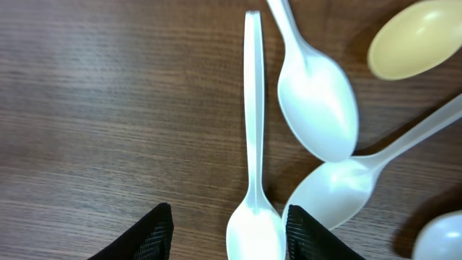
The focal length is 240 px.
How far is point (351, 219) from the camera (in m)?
0.15
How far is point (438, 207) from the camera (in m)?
0.14
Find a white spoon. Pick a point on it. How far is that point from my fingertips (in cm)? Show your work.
Where the fingertips would meet: pixel (228, 215), depth: about 9.5 cm
White spoon: pixel (315, 92), depth: about 12.7 cm
Forward = object depth - fingertip depth = 12.7 - 9.5 = 3.2 cm
Right of the fingertips: about 4.7 cm
Down from the fingertips: about -5.5 cm
Distance = sqrt(forward^2 + right^2 + down^2) = sqrt(3.2^2 + 4.7^2 + (-5.5)^2) = 7.9 cm
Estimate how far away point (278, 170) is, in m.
0.14
